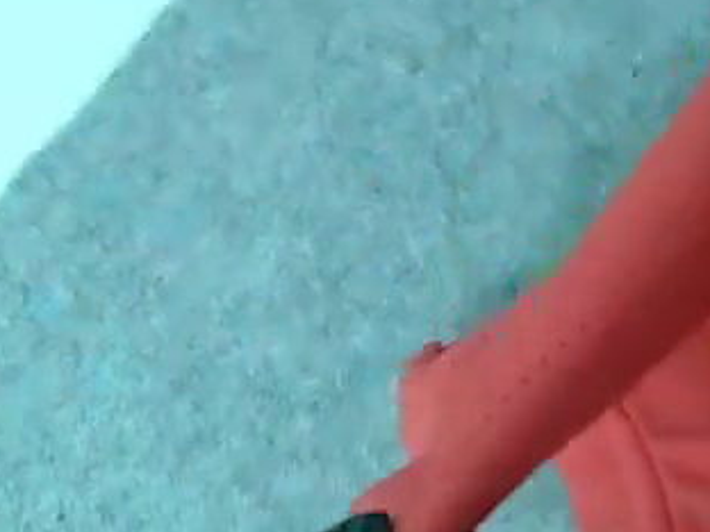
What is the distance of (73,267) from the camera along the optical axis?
403 millimetres

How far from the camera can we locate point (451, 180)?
322mm

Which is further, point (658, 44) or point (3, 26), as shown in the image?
point (3, 26)

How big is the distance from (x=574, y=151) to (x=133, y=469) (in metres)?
0.186

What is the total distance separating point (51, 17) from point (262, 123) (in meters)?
0.089

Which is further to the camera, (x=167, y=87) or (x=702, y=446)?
(x=167, y=87)

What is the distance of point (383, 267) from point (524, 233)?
0.049 metres

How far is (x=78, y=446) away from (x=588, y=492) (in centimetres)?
20.3

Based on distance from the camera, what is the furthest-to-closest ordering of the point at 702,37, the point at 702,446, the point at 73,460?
the point at 73,460 → the point at 702,37 → the point at 702,446

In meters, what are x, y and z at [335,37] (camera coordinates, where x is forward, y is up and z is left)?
(0.363, 0.077, 0.006)

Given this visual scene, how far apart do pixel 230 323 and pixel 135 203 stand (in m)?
0.069

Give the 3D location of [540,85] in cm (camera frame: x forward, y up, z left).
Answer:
(31.4, 5.5, -5.6)

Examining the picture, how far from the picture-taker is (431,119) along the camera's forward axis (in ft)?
1.091

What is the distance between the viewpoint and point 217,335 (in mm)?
357

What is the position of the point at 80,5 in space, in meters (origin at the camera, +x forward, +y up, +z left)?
(0.397, 0.093, 0.098)

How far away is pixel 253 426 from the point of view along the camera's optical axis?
1.113ft

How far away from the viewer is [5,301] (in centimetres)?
41.8

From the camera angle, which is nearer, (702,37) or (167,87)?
(702,37)

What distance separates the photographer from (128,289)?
0.384 meters

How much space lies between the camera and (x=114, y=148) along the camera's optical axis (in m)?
0.408

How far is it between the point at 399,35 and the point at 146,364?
144mm

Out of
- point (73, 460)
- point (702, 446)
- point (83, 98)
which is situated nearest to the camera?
point (702, 446)

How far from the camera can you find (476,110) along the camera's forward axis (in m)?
0.324
